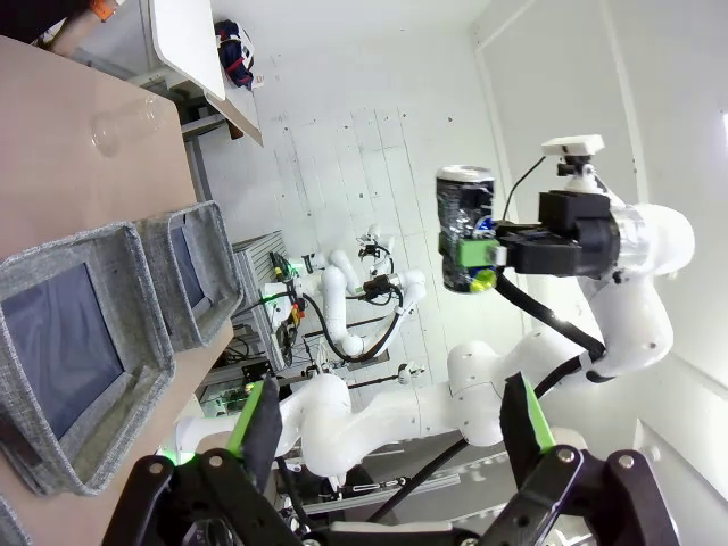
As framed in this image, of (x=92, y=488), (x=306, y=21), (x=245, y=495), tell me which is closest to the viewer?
(x=245, y=495)

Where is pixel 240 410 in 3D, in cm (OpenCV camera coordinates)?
(-84.1, 85.8, 253.1)

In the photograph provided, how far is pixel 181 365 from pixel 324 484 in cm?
176.4

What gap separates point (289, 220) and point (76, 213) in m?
3.06

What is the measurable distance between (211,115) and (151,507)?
10.949 feet

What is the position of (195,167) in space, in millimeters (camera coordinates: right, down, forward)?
(-1508, -973, 3281)

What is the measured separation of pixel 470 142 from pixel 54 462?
12.140ft

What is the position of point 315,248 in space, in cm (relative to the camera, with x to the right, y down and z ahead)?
(-45.6, -26.8, 353.5)

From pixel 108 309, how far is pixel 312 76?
328.6cm

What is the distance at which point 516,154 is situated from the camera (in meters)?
3.16

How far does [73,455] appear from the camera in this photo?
332 mm

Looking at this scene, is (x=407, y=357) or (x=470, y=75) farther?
(x=407, y=357)

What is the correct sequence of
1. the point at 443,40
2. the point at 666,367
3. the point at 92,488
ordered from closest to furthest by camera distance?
the point at 92,488
the point at 666,367
the point at 443,40

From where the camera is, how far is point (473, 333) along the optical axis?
3850mm

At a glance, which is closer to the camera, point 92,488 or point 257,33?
point 92,488

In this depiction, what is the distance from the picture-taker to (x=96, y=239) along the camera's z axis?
447mm

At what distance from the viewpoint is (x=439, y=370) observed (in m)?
3.89

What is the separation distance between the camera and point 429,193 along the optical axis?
3.55 metres

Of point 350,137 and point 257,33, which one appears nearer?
point 257,33

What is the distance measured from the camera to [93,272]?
1.507ft

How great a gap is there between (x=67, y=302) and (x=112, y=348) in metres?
0.10

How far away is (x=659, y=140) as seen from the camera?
60.82 inches

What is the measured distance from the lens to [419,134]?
3432mm
